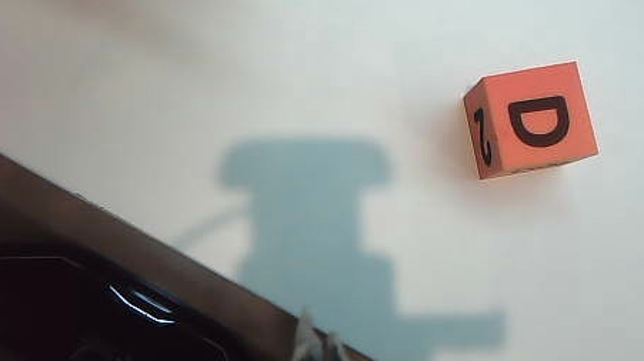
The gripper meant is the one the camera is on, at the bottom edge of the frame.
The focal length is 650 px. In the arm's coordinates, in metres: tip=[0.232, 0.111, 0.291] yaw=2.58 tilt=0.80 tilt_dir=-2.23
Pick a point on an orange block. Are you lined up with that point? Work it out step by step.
Orange block: at (527, 117)
Spot straight below the gripper: (320, 294)
Offset right in the image ≈ 0.102 m
Offset up in the image ≈ 0.091 m
Image right, in the arm's axes = (cos(yaw), sin(yaw)) = (cos(2.58), sin(2.58)) = (-0.846, 0.533)
Image up, in the arm's axes = (-sin(yaw), cos(yaw)) = (-0.533, -0.846)
Move = offset right × image right + offset up × image up = 0.102 × (-0.846, 0.533) + 0.091 × (-0.533, -0.846) = (-0.135, -0.023) m
Goal = tip + move = (0.232, 0.111) + (-0.135, -0.023) = (0.097, 0.088) m
Distance to move = √((-0.135)² + (-0.023)²) = 0.137 m
Lined up (within 0.02 m)? 0.137 ≥ 0.02, so no
